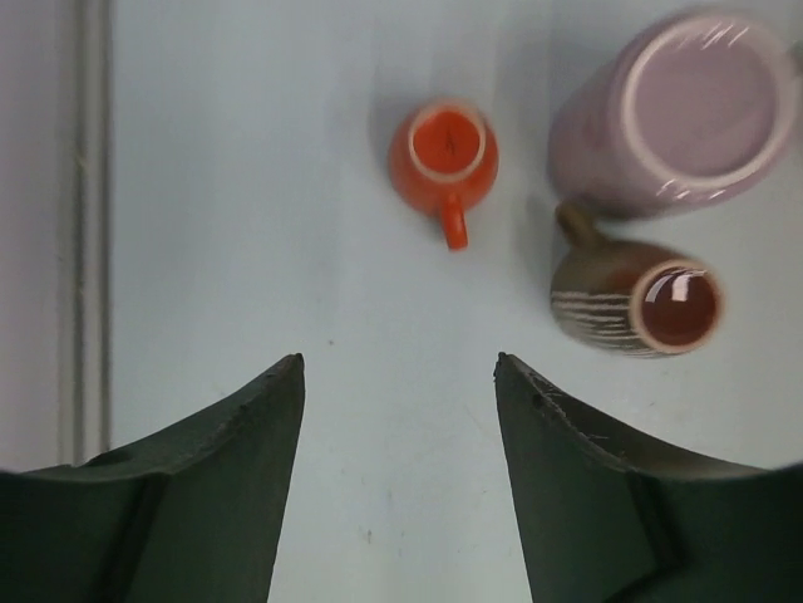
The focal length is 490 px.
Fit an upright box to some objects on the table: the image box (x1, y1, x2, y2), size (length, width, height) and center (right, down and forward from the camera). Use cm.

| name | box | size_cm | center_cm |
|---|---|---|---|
| brown striped mug | [551, 202, 724, 358] | [7.4, 5.5, 8.4] | [11.3, -1.4, 25.1] |
| red cup | [389, 99, 498, 251] | [6.3, 5.3, 5.3] | [2.6, -6.9, 26.8] |

